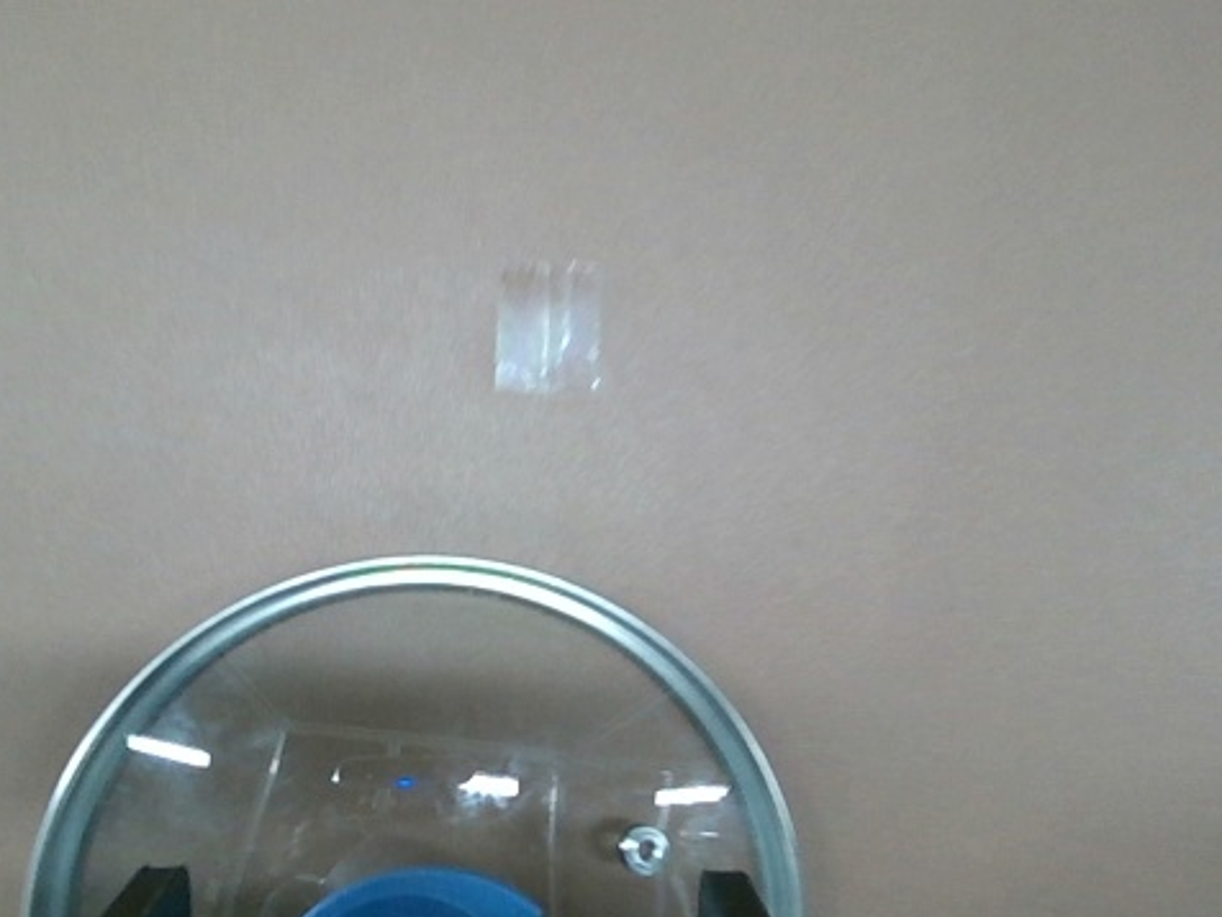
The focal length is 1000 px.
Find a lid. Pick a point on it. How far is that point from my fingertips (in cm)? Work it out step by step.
Where the fingertips would meet: at (446, 901), depth: about 16.4 cm
Lid: at (378, 717), depth: about 22.5 cm
Forward = object depth - fingertip depth = 22.5 - 16.4 = 6.1 cm
Right of the fingertips: about -1.9 cm
Down from the fingertips: about -1.9 cm
Distance = sqrt(forward^2 + right^2 + down^2) = sqrt(6.1^2 + (-1.9)^2 + (-1.9)^2) = 6.7 cm
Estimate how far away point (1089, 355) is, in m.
0.243
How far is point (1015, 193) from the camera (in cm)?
24.3
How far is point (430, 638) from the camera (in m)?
0.227
